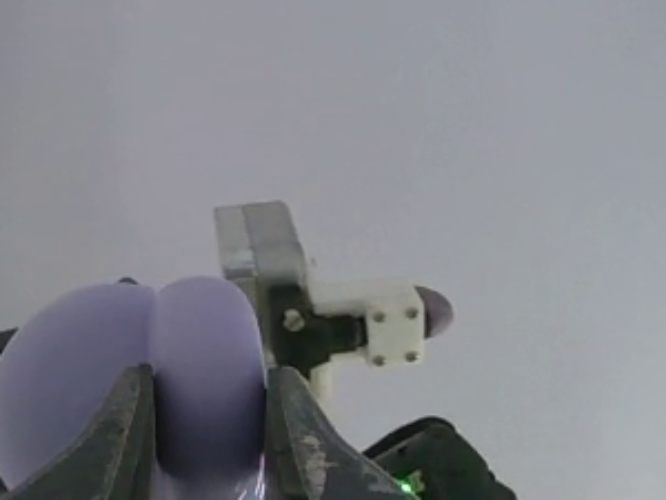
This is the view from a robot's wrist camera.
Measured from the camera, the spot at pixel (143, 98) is 78.0 cm away.
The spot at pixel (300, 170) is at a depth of 82.4 cm.
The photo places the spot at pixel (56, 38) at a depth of 75.6 cm.
